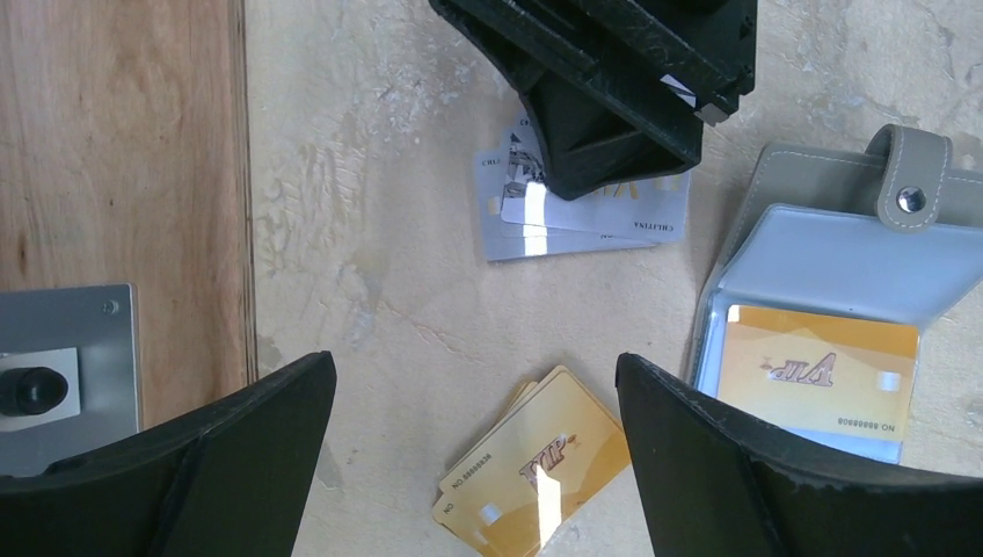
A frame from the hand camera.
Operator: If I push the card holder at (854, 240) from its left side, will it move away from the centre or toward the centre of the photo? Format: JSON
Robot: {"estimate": "away from the centre"}
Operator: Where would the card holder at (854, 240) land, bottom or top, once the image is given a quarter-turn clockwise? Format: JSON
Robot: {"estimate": "bottom"}
